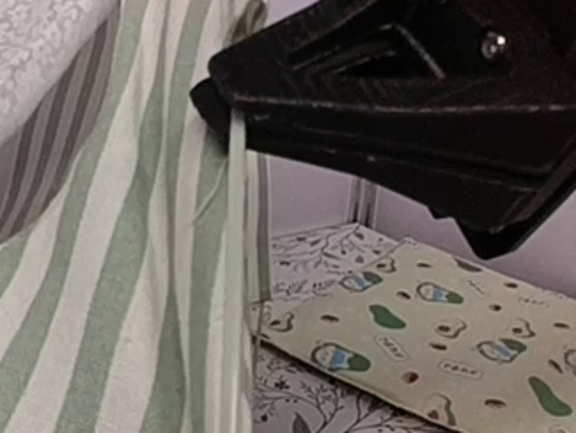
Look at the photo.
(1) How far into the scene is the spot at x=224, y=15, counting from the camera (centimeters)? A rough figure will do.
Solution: 14cm
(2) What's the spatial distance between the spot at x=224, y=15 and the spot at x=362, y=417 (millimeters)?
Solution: 415mm
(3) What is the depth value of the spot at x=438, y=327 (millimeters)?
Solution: 620mm
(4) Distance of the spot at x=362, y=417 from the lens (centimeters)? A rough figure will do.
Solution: 48cm
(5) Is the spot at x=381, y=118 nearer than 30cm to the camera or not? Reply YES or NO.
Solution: YES
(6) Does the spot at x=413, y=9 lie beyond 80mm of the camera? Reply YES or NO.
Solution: YES
